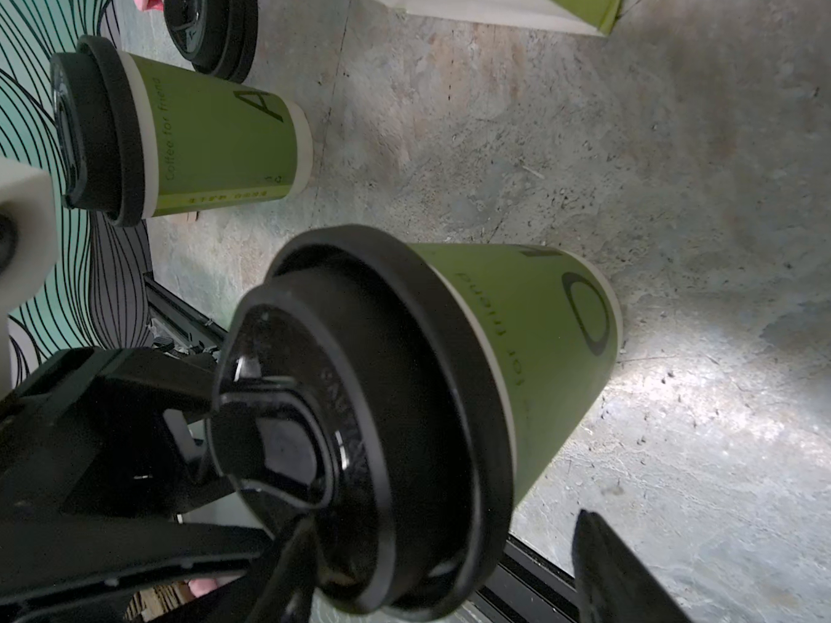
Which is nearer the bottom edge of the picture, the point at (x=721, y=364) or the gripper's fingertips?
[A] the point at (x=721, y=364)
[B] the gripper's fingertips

[B]

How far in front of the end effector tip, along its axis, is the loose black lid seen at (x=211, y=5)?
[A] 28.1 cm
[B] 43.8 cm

[A]

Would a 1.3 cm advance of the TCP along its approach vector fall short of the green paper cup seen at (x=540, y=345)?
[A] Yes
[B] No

[A]

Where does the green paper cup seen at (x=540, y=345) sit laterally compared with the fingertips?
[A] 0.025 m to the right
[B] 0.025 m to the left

[A]

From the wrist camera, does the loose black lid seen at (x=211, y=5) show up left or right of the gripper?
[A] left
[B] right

[A]

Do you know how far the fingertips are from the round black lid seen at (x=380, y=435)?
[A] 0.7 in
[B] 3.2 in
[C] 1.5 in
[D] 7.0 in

[C]

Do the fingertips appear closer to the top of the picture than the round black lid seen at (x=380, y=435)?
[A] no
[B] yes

[A]

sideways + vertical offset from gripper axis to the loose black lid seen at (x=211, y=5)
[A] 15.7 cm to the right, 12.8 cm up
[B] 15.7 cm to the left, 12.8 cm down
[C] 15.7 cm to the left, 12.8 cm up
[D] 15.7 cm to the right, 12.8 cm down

[C]

